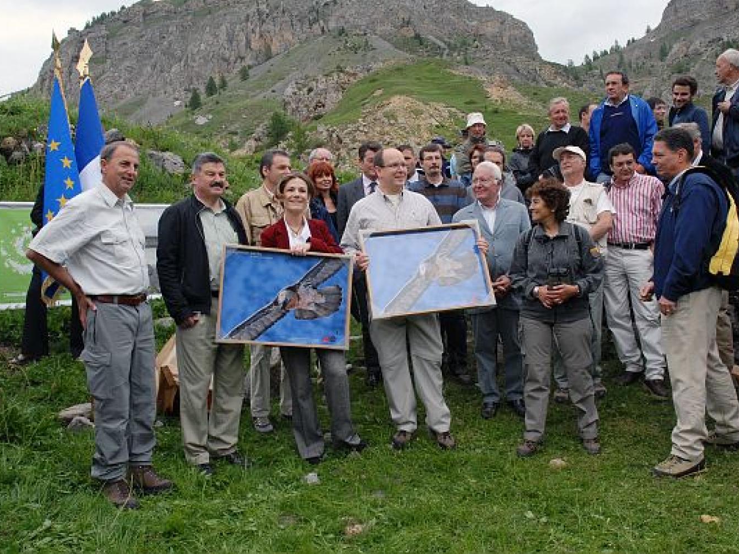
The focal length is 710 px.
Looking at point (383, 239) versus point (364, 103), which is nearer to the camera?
point (383, 239)

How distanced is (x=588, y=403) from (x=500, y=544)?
6.76 feet

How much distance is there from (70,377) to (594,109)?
702cm

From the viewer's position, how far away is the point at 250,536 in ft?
14.4

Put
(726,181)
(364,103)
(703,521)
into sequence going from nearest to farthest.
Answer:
(703,521), (726,181), (364,103)

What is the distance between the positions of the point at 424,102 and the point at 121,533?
55232 mm

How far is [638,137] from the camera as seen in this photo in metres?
8.39

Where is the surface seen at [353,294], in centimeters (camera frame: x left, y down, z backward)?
(17, 19, -784)

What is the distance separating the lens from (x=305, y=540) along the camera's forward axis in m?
4.31

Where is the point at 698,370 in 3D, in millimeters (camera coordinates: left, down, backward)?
(-2451, 695, -5260)

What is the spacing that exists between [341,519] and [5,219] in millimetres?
6835

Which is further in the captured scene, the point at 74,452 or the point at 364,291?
the point at 364,291

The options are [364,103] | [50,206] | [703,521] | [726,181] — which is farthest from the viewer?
[364,103]

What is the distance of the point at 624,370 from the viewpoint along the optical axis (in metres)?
7.58

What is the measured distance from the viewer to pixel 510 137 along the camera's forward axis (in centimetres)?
4792

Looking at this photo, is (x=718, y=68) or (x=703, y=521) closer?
(x=703, y=521)

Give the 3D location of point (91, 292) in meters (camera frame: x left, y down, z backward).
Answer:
(1.91, 0.10, -4.90)

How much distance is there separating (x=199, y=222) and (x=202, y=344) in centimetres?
95

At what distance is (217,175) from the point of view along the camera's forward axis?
18.1 ft

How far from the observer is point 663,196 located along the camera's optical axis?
707 centimetres

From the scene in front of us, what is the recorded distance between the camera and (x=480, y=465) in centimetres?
549

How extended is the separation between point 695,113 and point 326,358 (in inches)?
221

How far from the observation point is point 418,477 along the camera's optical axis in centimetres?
531
